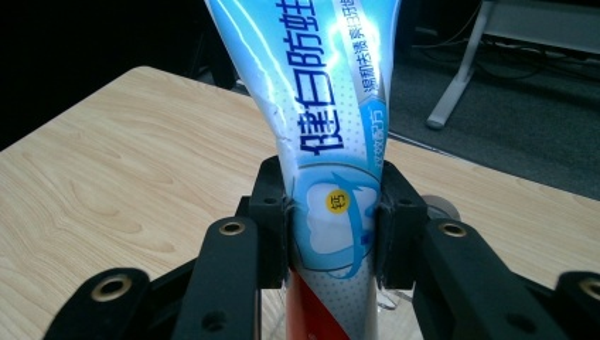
The spot at pixel (597,112) from the toothpaste tube at (333,170), distance? Use a full sentence.

The distance from the spot at pixel (597,112) to the toothpaste tube at (333,170) is 167.3 cm.

Which object lies further away from the lens, the spot at pixel (507,44) or the toothpaste tube at (333,170)? Use a full sentence.

Seen from the camera, of the spot at pixel (507,44) and the toothpaste tube at (333,170) the further one is the spot at pixel (507,44).

How far away from the viewer does the spot at pixel (597,112) sit? Use a full sentence.

From the lens, the spot at pixel (597,112) is about 122.9 cm away.

Depth check: is the spot at pixel (84,259) in front of the spot at pixel (256,126) from the camera's point of view? (Y/N)

Y

Is the spot at pixel (446,231) nearer the camera than the spot at pixel (169,165), or is it the reverse? Use a full sentence.

Comparing the spot at pixel (446,231) with the spot at pixel (169,165), the nearer to the camera is the spot at pixel (446,231).

How far off is the spot at pixel (586,150) from whoever took this picture? Use a full sentence.

The spot at pixel (586,150) appears at a camera distance of 110.6 cm.

In the actual world, the spot at pixel (84,259) is how far from the spot at pixel (507,44)? Use a full sentence.

The estimated distance from the spot at pixel (507,44) to the spot at pixel (84,259) is 193.3 cm.

I'd like to know the distance between the spot at pixel (169,165) and the spot at pixel (446,231). Use a full sentence.

From the spot at pixel (169,165) to the spot at pixel (446,231) it is 36.4 cm.

